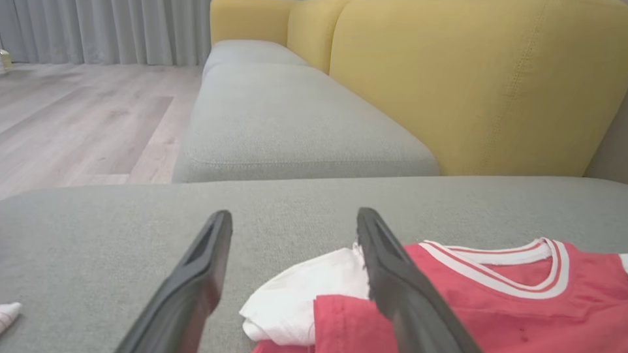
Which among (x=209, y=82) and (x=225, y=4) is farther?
(x=225, y=4)

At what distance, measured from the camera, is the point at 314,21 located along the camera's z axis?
1.823 metres

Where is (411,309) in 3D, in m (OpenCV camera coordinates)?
(0.022, 0.030, 0.070)

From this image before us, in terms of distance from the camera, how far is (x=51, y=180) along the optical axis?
3.532ft

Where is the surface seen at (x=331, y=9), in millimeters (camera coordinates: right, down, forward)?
(84, -830, 1621)

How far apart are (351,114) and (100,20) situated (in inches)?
136.20

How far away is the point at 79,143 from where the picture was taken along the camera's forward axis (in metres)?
1.394

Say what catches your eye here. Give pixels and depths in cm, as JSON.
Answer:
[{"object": "jersey", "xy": [527, 320], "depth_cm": 21.5}, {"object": "yellow backrest", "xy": [482, 73], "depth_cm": 66.2}]

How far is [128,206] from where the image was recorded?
14.37 inches

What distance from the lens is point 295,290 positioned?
0.739 ft

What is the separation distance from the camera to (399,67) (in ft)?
3.158

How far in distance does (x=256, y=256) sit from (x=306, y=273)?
77 mm

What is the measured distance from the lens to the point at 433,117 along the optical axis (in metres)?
0.802

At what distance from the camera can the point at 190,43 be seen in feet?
11.090

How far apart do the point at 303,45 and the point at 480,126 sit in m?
1.622

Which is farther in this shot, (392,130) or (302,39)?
(302,39)

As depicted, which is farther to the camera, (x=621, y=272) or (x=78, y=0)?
(x=78, y=0)

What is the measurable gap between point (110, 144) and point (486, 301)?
1.604 metres
